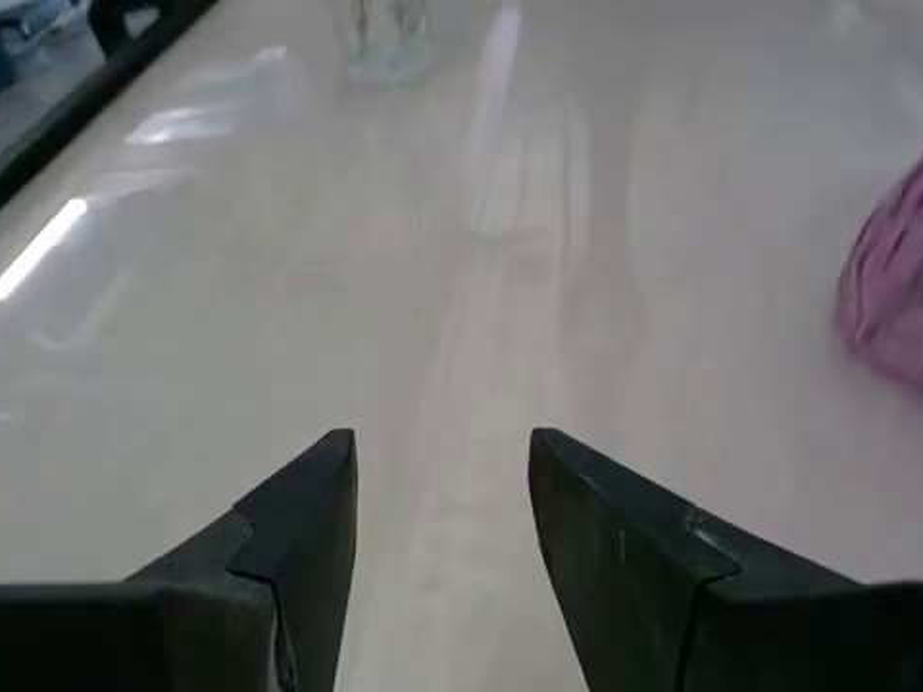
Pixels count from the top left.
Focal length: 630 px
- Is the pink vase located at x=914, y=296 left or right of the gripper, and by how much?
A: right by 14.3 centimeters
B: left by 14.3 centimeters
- A
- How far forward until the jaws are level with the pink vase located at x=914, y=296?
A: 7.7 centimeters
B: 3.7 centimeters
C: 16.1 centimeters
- A
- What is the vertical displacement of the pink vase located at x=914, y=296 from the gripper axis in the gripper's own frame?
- up by 0.9 centimeters
